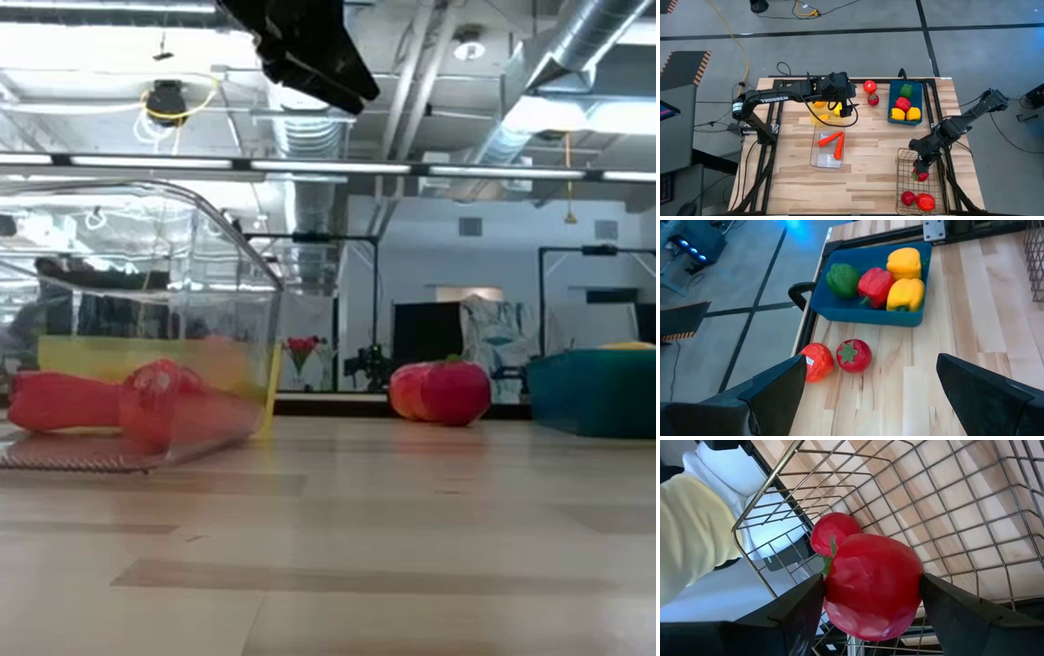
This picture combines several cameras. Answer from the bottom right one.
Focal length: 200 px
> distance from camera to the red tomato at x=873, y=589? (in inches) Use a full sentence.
The camera sees the red tomato at x=873, y=589 at a depth of 3.8 inches.
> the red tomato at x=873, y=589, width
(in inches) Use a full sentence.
Measured across, the red tomato at x=873, y=589 comes to 2.0 inches.
